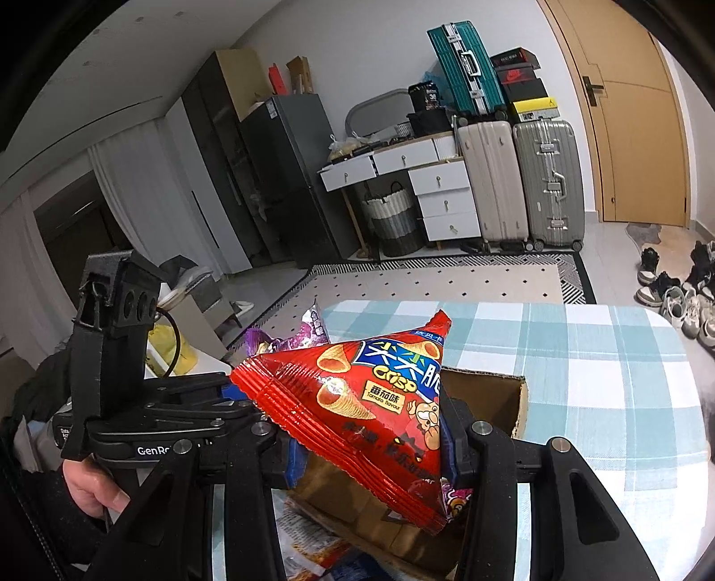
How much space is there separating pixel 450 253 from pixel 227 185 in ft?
8.10

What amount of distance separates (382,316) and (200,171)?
330.5 centimetres

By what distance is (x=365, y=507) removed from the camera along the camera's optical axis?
22.2 centimetres

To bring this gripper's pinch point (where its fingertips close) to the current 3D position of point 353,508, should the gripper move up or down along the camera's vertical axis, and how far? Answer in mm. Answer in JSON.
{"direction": "down", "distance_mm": 164}

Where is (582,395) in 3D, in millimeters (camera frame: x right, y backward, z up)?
(263, -254, -107)

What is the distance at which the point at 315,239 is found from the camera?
2.35 meters

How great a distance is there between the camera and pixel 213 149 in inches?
89.84

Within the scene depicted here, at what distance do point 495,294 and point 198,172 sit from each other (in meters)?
3.40

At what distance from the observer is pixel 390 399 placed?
90 mm

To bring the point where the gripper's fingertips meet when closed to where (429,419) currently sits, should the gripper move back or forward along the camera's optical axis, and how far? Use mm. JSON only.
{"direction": "back", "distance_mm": 40}

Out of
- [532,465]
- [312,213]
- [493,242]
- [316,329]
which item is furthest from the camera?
[312,213]

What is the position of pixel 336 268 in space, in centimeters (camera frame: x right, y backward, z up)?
(-29.1, -231.8, 34.8)

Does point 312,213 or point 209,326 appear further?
point 312,213

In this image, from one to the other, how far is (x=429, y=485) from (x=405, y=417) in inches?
1.06

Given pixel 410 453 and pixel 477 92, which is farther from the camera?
pixel 477 92

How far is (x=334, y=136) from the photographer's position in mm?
2106

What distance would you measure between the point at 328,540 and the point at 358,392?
215 mm

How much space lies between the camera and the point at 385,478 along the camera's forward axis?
0.262ft

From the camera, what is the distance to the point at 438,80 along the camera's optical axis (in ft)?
4.36

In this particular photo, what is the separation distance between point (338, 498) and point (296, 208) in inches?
92.33

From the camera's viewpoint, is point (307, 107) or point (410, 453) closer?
point (410, 453)

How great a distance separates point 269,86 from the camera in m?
1.92

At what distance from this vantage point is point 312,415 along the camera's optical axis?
3.27 inches

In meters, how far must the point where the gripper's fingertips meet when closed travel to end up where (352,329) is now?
0.43

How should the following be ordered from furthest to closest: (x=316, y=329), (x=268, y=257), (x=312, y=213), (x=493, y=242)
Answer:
(x=268, y=257) → (x=312, y=213) → (x=493, y=242) → (x=316, y=329)

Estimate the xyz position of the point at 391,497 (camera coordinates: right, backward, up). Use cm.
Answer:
(0.7, -7.9, -6.5)

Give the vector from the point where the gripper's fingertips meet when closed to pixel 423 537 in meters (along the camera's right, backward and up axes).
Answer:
(0.047, -0.053, -0.170)
